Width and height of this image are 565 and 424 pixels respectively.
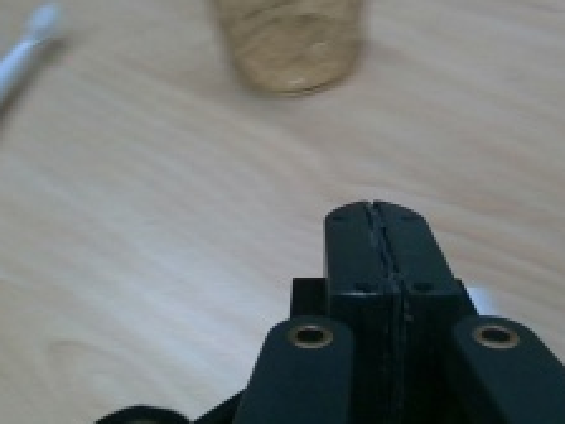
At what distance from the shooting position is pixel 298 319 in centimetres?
7.6

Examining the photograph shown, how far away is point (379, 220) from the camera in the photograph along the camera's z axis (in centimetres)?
10.9

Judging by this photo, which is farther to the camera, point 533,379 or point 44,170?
point 44,170

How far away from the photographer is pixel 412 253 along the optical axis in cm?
9.0

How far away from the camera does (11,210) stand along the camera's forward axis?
24.8 centimetres

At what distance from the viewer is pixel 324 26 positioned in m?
0.24

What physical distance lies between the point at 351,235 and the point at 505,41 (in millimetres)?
221

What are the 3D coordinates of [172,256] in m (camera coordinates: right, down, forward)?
(-0.043, 0.017, 0.220)

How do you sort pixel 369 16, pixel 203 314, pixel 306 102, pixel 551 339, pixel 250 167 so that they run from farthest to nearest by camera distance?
pixel 369 16 → pixel 306 102 → pixel 250 167 → pixel 203 314 → pixel 551 339

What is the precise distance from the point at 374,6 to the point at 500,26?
0.229ft

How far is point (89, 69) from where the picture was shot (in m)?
0.30

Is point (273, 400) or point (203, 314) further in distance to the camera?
point (203, 314)

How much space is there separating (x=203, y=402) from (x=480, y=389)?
0.14 m

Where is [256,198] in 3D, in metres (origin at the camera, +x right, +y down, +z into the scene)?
(-0.011, -0.006, 0.232)

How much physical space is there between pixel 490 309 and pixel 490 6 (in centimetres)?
18.5

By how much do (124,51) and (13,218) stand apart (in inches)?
4.58

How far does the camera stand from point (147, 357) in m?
0.20

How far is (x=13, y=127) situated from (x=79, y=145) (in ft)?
0.14

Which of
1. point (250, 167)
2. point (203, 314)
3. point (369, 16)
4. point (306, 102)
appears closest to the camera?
point (203, 314)

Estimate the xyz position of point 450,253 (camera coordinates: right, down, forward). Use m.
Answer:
(0.063, 0.016, 0.201)

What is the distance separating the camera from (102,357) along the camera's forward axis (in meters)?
0.20

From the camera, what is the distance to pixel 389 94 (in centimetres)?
25.8

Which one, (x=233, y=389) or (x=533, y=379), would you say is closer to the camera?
(x=533, y=379)
